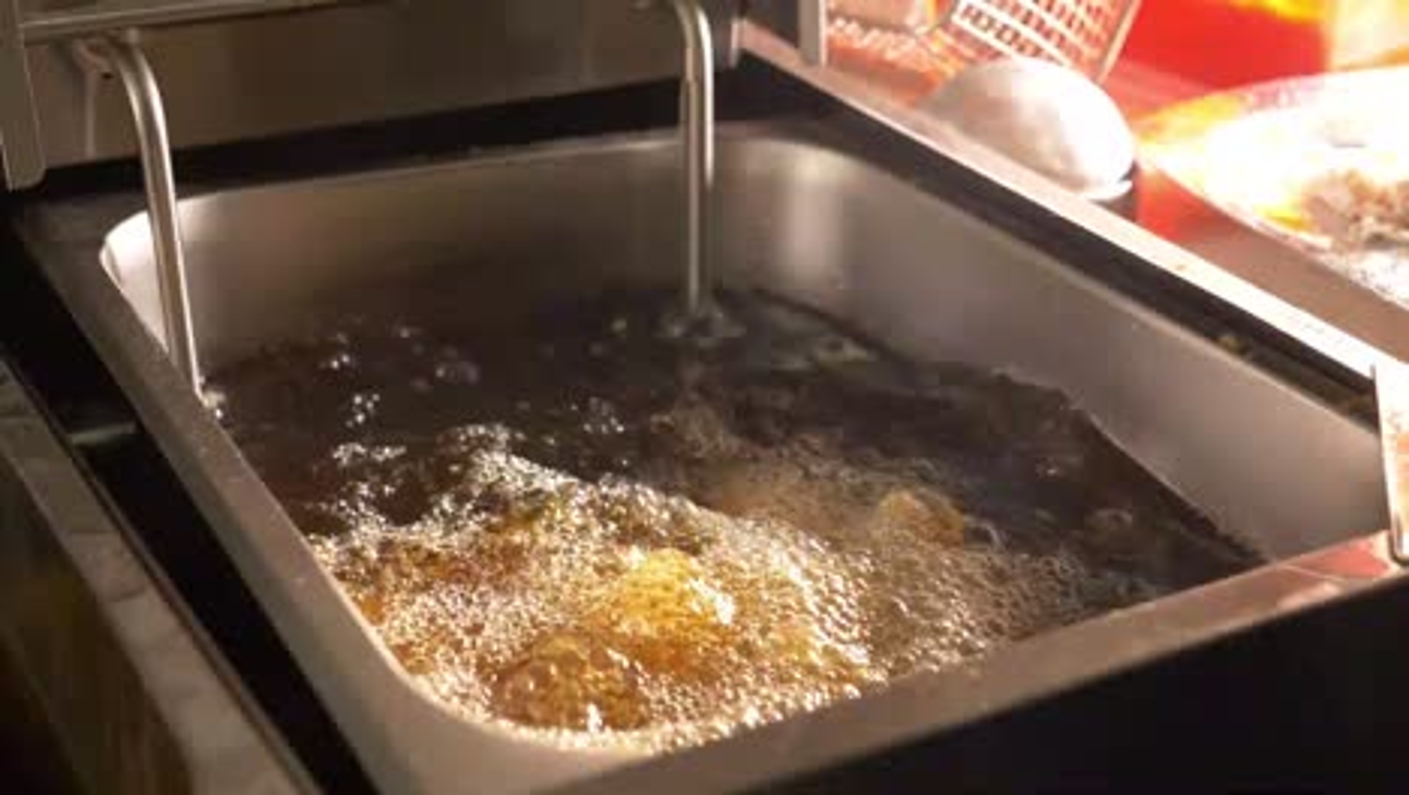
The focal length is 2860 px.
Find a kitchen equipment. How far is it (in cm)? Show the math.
Position in the image: (1043, 121)
Edge pixels: (952, 79), (1133, 167)
Size in pixels = √((1133 − 952)² + (167 − 79)²) = 201 px
Actual size ≈ 8.2 cm
Depth = focal length × actual size ÷ size in pixels = 2860 × 8.2 ÷ 201 = 116.7 cm
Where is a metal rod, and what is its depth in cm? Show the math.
Position in the image: (158, 197)
Edge pixels: (127, 40), (197, 389)
Size in pixels = √((197 − 127)² + (389 − 40)²) = 356 px
Actual size ≈ 12.4 cm
Depth = focal length × actual size ÷ size in pixels = 2860 × 12.4 ÷ 356 = 99.6 cm
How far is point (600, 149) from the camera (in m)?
1.164
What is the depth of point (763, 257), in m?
1.191
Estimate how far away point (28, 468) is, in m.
0.904
